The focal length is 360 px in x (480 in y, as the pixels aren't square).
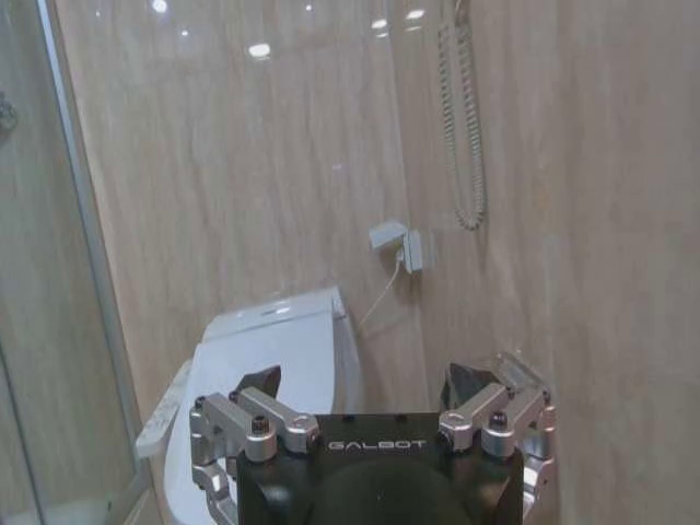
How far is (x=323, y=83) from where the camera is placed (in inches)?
47.55

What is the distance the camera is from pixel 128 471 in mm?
1268

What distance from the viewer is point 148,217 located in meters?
1.244

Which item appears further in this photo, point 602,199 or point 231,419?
point 602,199

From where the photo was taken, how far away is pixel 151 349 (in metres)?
1.282

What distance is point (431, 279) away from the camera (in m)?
1.013

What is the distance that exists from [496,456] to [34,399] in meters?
1.418

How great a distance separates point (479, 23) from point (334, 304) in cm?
63.5

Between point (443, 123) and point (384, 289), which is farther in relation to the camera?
point (384, 289)

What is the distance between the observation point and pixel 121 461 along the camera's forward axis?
1246 mm

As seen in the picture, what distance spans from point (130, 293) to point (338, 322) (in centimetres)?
80.3

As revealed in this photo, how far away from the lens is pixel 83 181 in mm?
1172

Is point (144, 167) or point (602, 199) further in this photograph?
point (144, 167)

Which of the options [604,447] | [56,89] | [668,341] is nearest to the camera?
[668,341]

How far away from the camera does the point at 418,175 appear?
104.2 cm

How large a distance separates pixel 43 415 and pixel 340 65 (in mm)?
1267

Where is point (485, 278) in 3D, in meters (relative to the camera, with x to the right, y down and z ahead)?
(0.256, 0.016, 0.689)

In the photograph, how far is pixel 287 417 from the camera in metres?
0.146

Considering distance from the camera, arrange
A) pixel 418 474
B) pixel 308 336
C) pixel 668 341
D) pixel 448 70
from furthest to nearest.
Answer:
pixel 308 336, pixel 448 70, pixel 668 341, pixel 418 474

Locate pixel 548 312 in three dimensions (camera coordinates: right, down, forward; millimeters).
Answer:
(276, 48, 499)

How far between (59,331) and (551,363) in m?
1.389

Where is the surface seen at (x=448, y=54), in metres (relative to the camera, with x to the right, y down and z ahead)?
(0.184, -0.307, 0.679)

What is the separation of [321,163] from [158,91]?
1.897 feet
